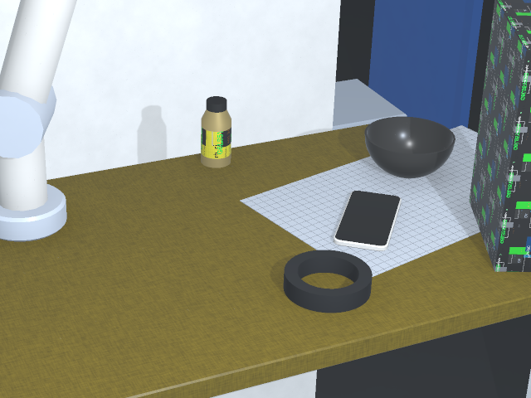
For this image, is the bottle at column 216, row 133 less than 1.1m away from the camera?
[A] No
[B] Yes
[A]
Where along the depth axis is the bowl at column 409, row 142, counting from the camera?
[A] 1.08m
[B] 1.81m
[B]
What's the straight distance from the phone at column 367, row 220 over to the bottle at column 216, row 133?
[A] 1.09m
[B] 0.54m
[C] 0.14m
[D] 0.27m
[D]
